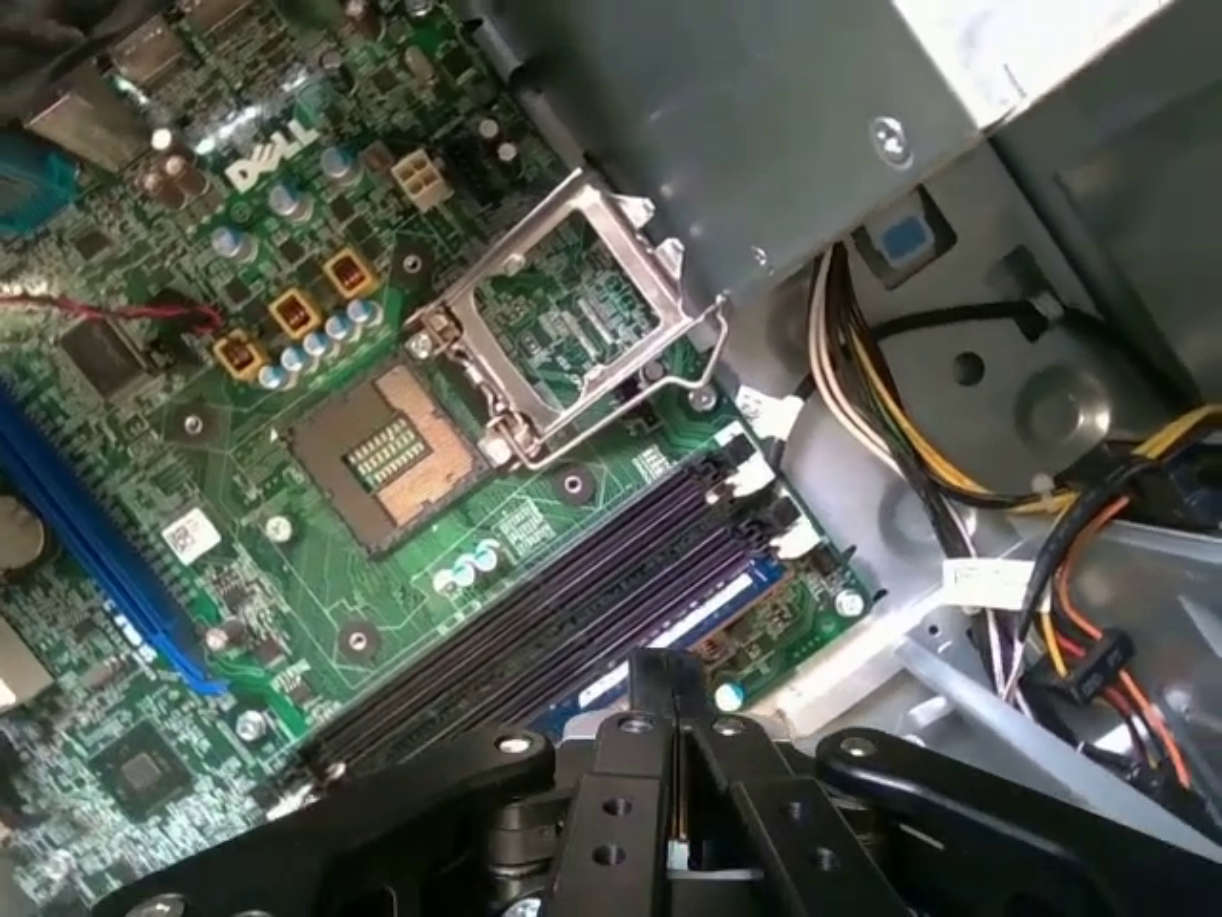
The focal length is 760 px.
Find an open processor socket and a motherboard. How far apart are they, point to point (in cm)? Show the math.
Open processor socket: pixel (392, 449), depth ≈ 20.9 cm
Motherboard: pixel (174, 440), depth ≈ 20.7 cm
Offset across the image ≈ 6.0 cm
Depth offset = 20.9 - 20.7 = 0.2 cm
Distance = √(offset across the image² + depth offset²) = √(6.0² + 0.2²) = 6.0 cm
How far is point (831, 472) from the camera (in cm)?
22.3
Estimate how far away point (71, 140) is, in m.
0.184
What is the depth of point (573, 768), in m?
0.111
